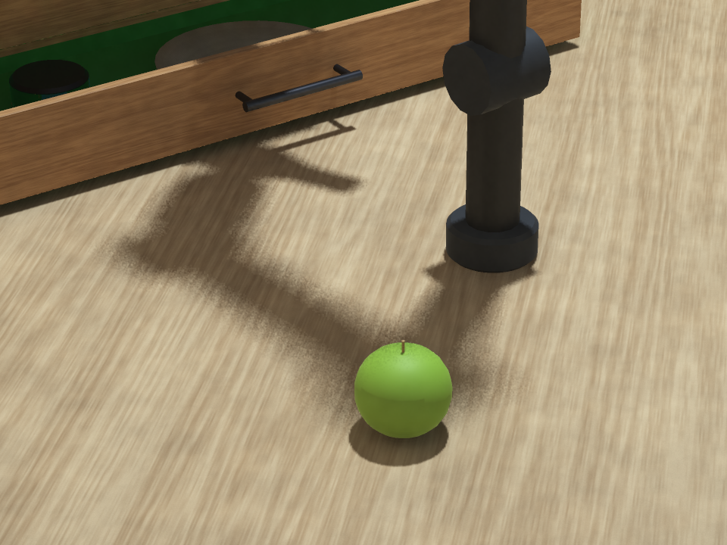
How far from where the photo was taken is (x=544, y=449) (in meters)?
1.536

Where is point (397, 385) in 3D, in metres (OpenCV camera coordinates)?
(0.026, 0.088, 1.508)

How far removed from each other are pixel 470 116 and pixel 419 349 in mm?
289

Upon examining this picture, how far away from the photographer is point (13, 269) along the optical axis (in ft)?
5.892

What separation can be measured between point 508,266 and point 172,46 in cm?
58.4

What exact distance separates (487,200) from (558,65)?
477mm

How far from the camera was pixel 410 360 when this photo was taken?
151.9cm

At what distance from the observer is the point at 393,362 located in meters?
1.518

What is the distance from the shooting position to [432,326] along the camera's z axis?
1.701 m

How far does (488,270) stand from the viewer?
1777 mm

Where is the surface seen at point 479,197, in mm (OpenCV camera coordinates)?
(106, -69, 1764)

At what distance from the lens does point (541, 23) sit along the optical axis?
2.188m

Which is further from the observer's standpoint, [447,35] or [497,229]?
[447,35]

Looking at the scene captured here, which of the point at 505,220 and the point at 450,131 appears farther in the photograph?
the point at 450,131

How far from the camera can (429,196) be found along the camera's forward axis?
1.917m

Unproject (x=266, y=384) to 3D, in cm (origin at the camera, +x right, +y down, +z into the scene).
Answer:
(-8.2, 9.4, 162.2)

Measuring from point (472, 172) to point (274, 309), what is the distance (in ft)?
0.724

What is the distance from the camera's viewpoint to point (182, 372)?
164.0 centimetres

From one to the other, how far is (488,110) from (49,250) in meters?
0.443

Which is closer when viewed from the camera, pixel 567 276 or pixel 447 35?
pixel 567 276

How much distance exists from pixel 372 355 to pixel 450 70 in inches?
12.37
